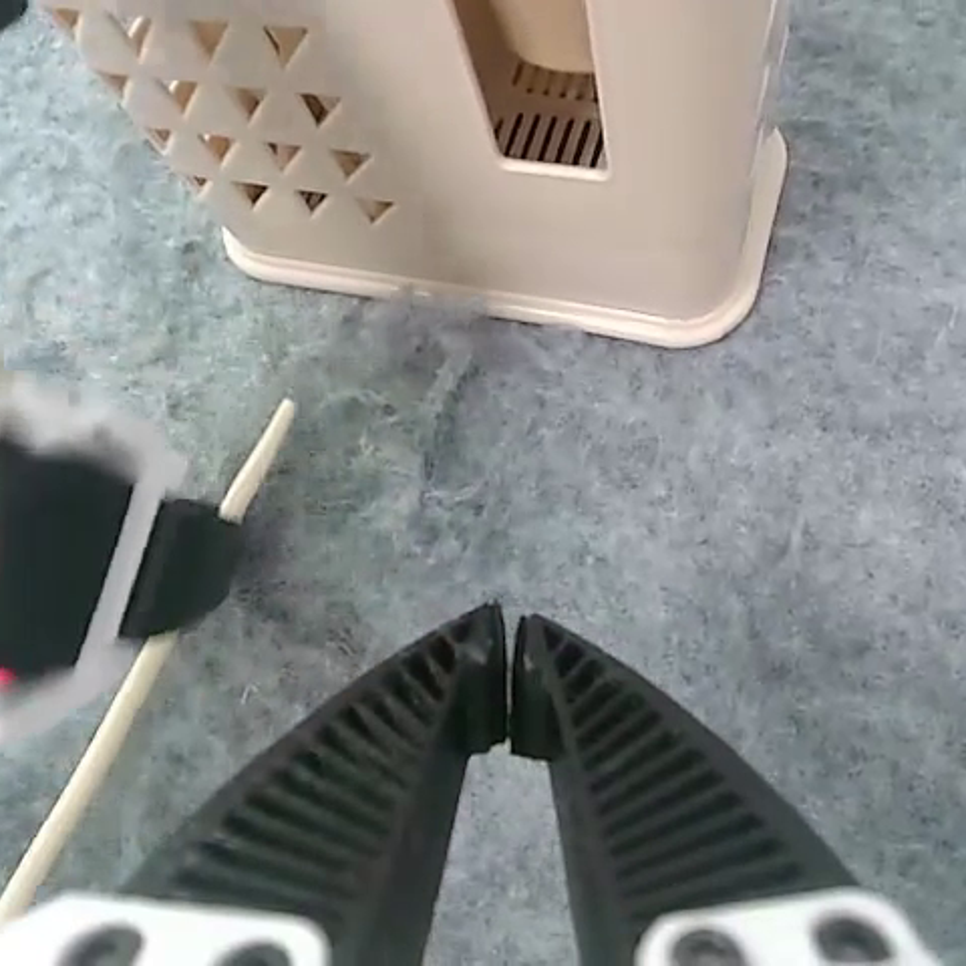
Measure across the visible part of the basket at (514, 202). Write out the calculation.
Physical size ≈ 14.0 cm
Opposite edges: (180, 174), (785, 174)
Size in pixels = 785 - 180 = 605 px
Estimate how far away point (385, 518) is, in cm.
20.5
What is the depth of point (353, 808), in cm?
9.1
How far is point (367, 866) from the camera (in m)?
0.084
